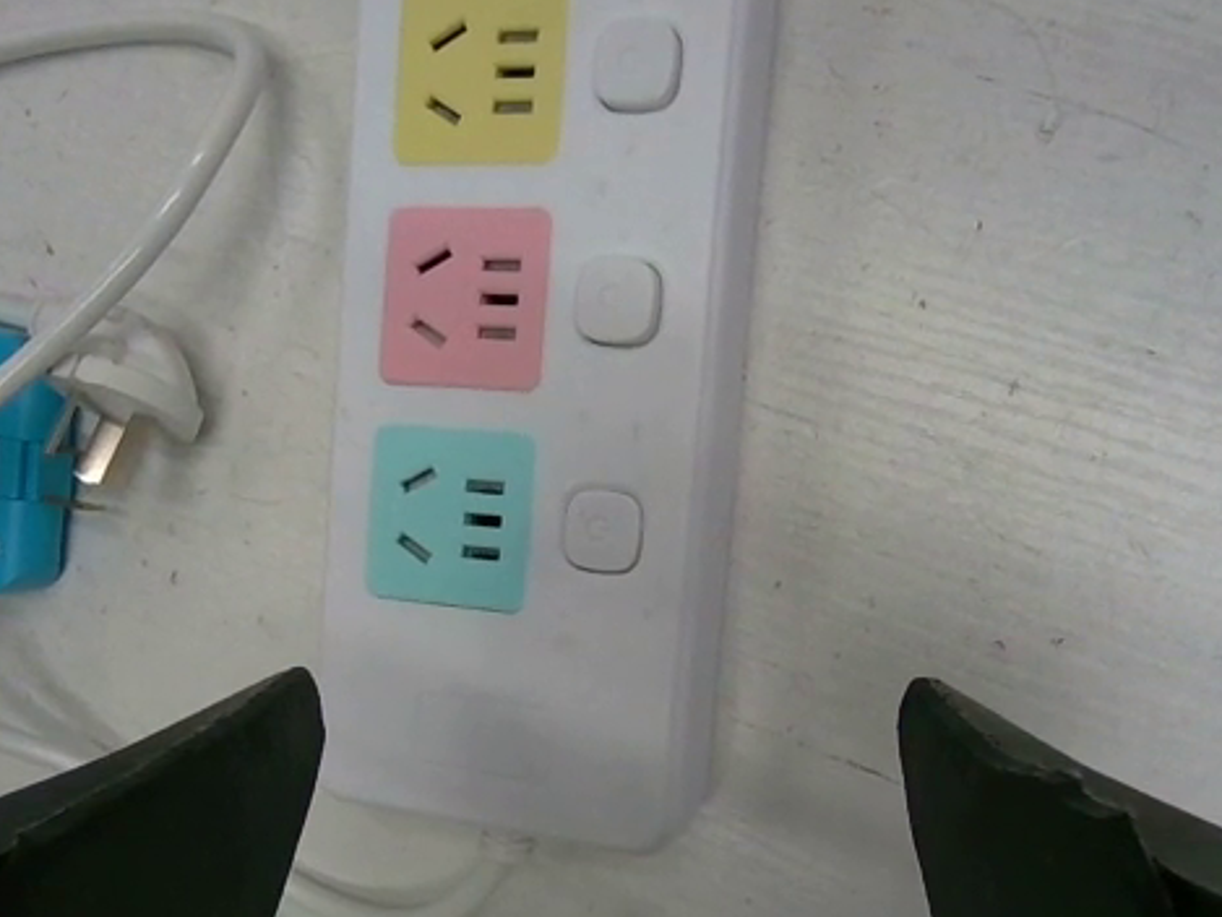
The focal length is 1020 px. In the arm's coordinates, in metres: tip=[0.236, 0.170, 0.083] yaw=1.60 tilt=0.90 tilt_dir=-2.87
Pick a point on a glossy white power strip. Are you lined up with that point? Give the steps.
Glossy white power strip: at (676, 212)
Spot straight below the gripper: (678, 673)
Error right in the image ≈ 0.000 m
Error up in the image ≈ 0.082 m
Image right, in the arm's axes = (cos(yaw), sin(yaw)) = (cos(1.60), sin(1.60)) = (-0.029, 1.000)
Image up, in the arm's axes = (-sin(yaw), cos(yaw)) = (-1.000, -0.029)
Move = error right · image right + error up · image up = 0.000 · (-0.029, 1.000) + 0.082 · (-1.000, -0.029) = (-0.082, -0.002) m
Target = tip + move = (0.236, 0.170) + (-0.082, -0.002) = (0.154, 0.168) m
Length of the move = √((-0.082)² + (-0.002)²) = 0.082 m
Lined up (within 0.02 m)? 0.082 ≥ 0.02, so no
